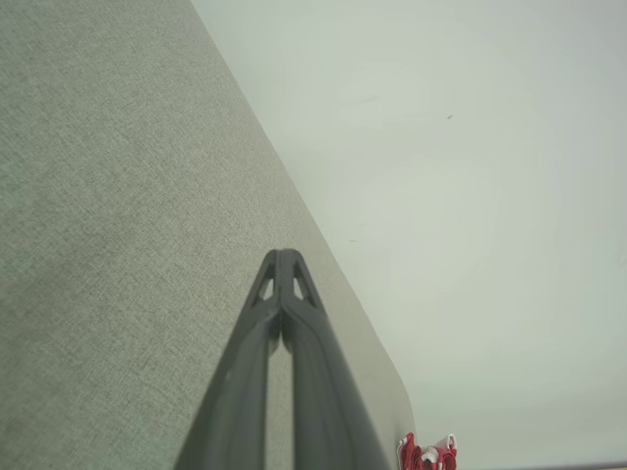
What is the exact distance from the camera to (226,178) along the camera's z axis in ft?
0.784

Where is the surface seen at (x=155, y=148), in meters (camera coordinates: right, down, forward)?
(-0.094, -0.052, 0.179)

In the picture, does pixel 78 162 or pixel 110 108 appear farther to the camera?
pixel 110 108

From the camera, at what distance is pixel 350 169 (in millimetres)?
598

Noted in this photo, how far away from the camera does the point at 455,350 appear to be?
0.871 metres

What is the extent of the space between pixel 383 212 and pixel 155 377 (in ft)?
1.819

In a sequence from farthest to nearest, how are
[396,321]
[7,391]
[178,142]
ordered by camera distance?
1. [396,321]
2. [178,142]
3. [7,391]

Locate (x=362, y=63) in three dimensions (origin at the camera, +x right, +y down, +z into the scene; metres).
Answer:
(0.075, -0.265, 0.494)

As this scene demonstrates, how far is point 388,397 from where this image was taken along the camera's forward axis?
51.3 centimetres

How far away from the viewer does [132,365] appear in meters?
0.140

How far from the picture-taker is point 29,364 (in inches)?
4.12

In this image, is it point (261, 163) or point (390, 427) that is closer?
point (261, 163)

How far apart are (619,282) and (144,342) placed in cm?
90.3

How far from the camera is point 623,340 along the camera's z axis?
0.800 metres

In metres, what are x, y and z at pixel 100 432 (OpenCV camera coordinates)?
(-0.088, 0.083, 0.122)

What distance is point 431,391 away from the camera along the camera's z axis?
3.245 feet

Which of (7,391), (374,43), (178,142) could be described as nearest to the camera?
(7,391)

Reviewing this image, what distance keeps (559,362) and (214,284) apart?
1.002 meters

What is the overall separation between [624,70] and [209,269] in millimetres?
628

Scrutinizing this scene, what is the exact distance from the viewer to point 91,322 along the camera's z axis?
127mm

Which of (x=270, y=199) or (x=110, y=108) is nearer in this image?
(x=110, y=108)

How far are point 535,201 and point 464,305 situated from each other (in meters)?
0.282

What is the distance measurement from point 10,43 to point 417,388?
110.9cm
